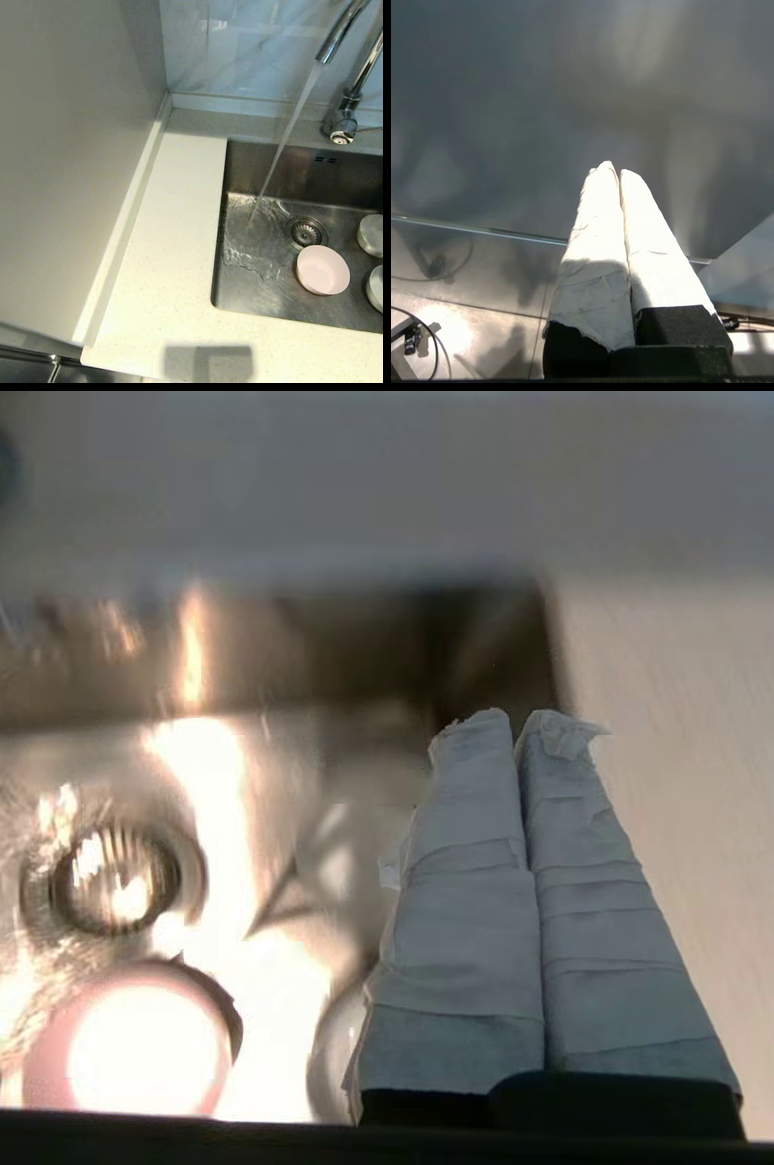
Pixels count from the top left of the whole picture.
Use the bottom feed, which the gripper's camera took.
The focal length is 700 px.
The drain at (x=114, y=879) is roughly 3.5 in across.
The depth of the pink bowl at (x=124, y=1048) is 18.9 in.
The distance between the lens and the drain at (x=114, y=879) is 19.6 in.
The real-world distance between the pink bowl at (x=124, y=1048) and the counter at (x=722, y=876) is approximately 16.2 in.
